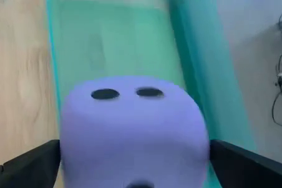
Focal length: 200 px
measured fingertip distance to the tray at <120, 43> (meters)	0.17
